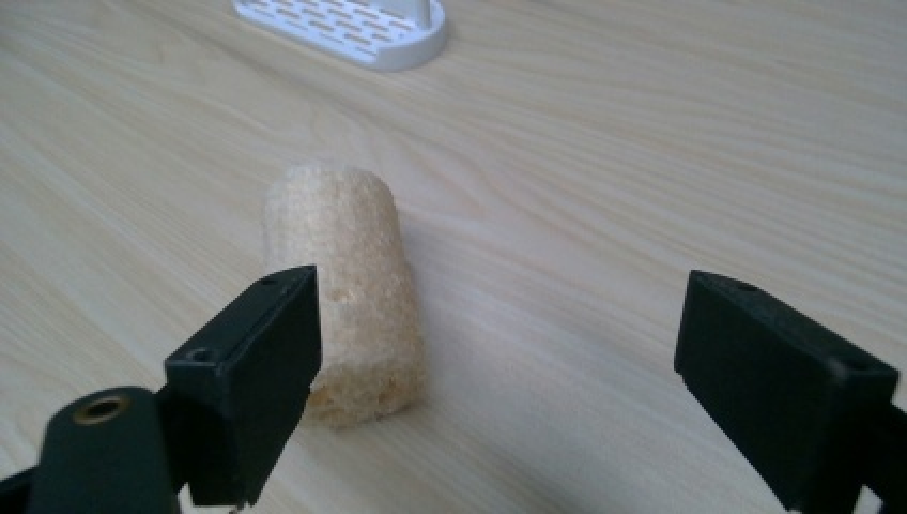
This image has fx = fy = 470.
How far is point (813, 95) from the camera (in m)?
0.25
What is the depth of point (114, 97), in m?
0.28
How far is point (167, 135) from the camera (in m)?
0.25
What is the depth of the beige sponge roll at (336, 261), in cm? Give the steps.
Physical size ≈ 8.9 cm
Edge pixels: (315, 166), (372, 419)
Apparent size = √((372 - 315)² + (419 - 166)²) = 259 px
Distance = focal length · physical size / apparent size = 470 · 8.9 / 259 = 16.2 cm
